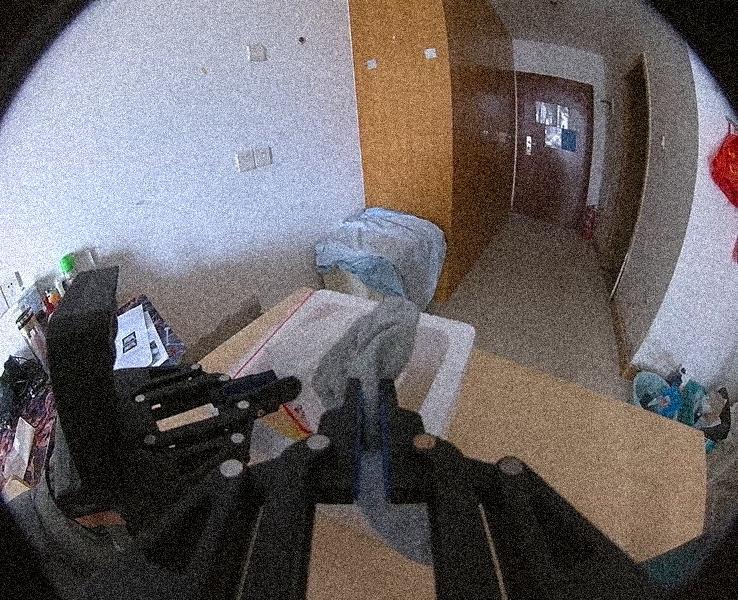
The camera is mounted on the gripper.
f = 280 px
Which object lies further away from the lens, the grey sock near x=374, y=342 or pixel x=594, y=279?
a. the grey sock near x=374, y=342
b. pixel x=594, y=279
b.
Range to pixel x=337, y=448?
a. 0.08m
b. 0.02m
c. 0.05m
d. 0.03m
a.
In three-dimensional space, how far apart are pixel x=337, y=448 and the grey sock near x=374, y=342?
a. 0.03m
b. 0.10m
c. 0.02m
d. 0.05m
d.
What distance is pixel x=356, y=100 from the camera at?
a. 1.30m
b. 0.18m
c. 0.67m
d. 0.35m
a.
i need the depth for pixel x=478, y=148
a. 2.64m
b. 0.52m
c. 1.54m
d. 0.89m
c.
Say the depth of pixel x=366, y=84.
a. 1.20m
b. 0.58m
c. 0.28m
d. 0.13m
a.
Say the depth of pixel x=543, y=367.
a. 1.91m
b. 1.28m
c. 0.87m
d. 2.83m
b.
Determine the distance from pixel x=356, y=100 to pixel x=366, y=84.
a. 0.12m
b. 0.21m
a.
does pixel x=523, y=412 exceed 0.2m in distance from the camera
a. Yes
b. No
a.
